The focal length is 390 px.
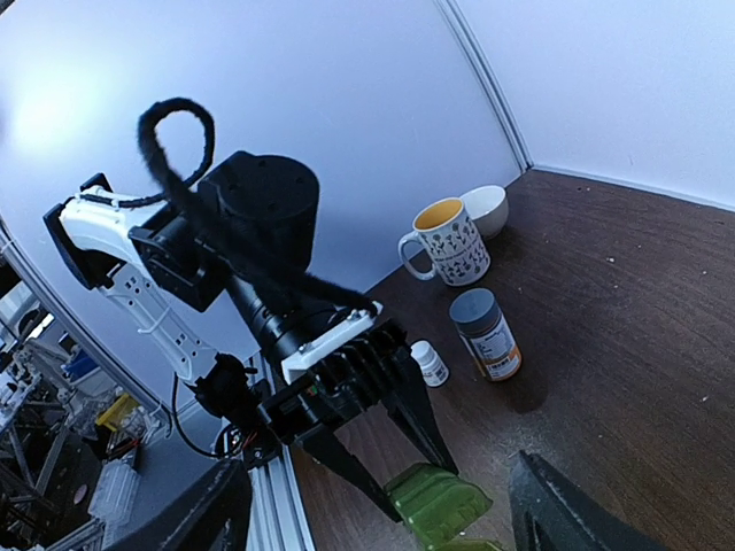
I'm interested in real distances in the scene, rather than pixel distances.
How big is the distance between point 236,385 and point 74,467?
12.034 feet

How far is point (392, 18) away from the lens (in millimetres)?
670

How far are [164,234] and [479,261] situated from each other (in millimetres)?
464

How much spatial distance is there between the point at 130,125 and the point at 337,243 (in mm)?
466

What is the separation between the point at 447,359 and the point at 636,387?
253mm

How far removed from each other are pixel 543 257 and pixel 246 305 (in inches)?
18.39

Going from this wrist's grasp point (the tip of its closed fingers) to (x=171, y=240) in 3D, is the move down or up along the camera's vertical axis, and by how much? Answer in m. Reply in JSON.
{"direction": "up", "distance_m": 0.078}

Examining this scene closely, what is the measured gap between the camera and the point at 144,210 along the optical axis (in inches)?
11.57

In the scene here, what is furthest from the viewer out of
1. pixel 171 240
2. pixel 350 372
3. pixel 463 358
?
pixel 463 358

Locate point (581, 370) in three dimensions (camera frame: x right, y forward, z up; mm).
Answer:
(230, 380, -107)

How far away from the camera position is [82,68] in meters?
0.50

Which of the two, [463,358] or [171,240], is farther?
[463,358]

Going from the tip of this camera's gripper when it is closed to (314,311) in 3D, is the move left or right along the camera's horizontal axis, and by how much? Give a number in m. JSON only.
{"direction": "left", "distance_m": 0.039}

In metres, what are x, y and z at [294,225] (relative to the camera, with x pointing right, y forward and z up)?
(-0.041, 0.198, 0.025)

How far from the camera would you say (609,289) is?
44.0 centimetres

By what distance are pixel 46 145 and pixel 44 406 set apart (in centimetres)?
386.8

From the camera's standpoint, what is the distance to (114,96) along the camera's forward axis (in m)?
0.54

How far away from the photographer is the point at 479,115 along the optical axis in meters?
0.80

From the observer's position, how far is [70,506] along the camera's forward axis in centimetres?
207.4

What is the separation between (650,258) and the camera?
43.2 centimetres

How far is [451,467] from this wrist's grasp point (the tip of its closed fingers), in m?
0.14

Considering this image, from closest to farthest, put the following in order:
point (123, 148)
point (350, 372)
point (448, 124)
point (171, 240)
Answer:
point (350, 372), point (171, 240), point (123, 148), point (448, 124)

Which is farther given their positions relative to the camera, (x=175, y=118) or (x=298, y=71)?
(x=298, y=71)

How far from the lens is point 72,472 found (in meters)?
2.52

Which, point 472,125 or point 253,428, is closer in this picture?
point 253,428

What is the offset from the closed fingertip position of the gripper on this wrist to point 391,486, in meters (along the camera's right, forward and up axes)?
(0.009, 0.121, -0.075)

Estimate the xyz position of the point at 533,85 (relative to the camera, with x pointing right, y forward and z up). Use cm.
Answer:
(31.9, 67.0, 37.3)
